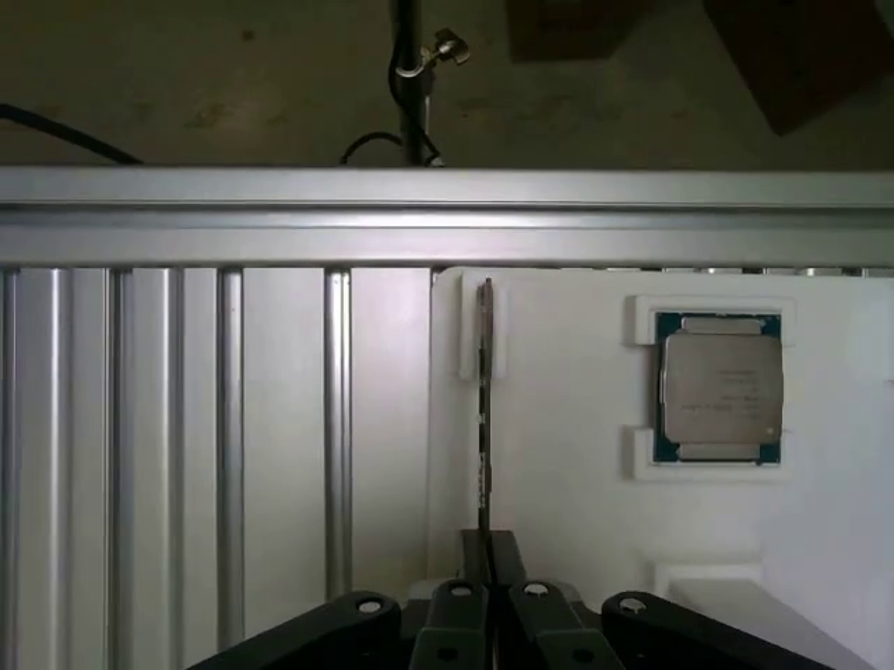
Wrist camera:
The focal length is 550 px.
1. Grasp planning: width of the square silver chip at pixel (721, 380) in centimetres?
4.2
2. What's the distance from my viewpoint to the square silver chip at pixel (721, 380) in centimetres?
18.7
